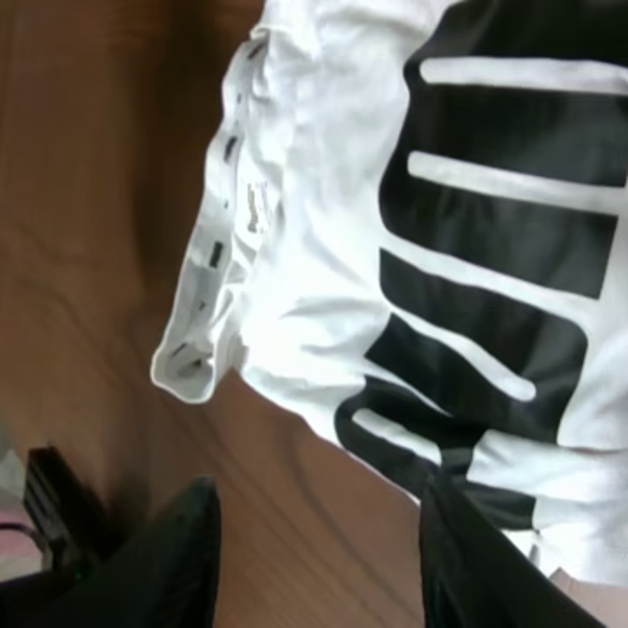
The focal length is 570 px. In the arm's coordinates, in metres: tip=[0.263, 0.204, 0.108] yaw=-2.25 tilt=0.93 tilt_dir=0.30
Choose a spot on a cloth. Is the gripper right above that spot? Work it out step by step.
Cloth: pixel (491, 159)
Spot straight below the gripper: (559, 449)
Error right in the picture ≈ -0.012 m
Error up in the picture ≈ 0.078 m
Picture right, in the arm's axes = (cos(yaw), sin(yaw)) = (cos(-2.25), sin(-2.25)) = (-0.628, -0.778)
Picture up, in the arm's axes = (-sin(yaw), cos(yaw)) = (0.778, -0.628)
Move = error right × picture right + error up × picture up = -0.012 × (-0.628, -0.778) + 0.078 × (0.778, -0.628) = (0.068, -0.040) m
New position = tip + move = (0.263, 0.204) + (0.068, -0.040) = (0.331, 0.164) m
Length of the move = √(0.068² + (-0.040)²) = 0.079 m
Lined up (within 0.02 m)? 0.079 ≥ 0.02, so no
